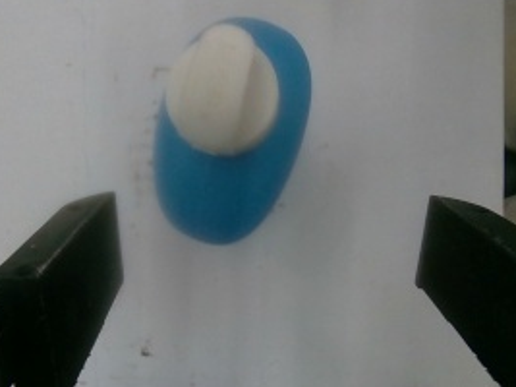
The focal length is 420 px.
Before I do anything, I need to know how wide the white cap at (x=223, y=89) is. Tell me briefly.
roughly 3.1 centimeters
